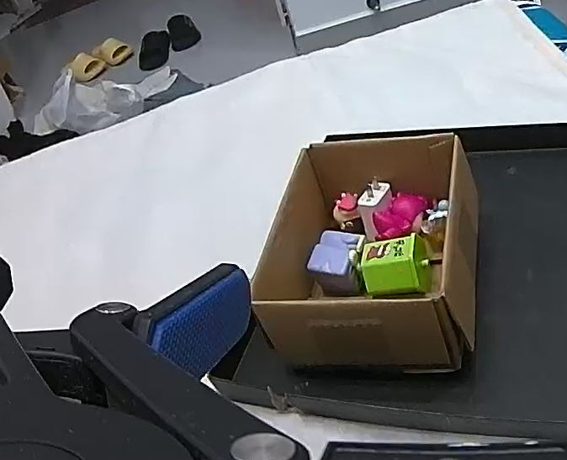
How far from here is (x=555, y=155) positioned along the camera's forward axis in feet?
2.06

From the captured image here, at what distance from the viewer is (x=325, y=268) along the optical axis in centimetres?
56.0

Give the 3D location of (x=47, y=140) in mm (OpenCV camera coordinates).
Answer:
(-752, -244, 1865)

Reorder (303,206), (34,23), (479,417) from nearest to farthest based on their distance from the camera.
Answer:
(479,417)
(303,206)
(34,23)

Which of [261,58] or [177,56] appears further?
[177,56]

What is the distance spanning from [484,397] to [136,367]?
1.441 ft

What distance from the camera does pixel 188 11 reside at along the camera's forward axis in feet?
8.26

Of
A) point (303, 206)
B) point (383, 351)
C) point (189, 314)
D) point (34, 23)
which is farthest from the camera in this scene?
point (34, 23)

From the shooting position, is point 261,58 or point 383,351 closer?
point 383,351

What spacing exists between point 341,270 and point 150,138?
0.49 metres

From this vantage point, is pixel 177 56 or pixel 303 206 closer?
pixel 303 206

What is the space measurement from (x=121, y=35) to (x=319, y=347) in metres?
2.35

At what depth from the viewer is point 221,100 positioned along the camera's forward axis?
0.95 m

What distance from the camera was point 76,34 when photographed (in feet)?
9.03

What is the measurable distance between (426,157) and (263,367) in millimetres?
248

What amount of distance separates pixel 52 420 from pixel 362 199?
0.55 meters

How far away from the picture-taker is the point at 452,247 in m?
0.47

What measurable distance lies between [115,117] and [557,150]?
1306mm

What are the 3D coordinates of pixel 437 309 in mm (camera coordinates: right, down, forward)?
(106, 57, 431)

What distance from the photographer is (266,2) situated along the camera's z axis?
2.35 meters

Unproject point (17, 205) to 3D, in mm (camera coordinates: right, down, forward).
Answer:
(-421, -21, 924)

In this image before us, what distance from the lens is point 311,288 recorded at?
598 mm

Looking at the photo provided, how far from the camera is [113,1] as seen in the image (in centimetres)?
292.0
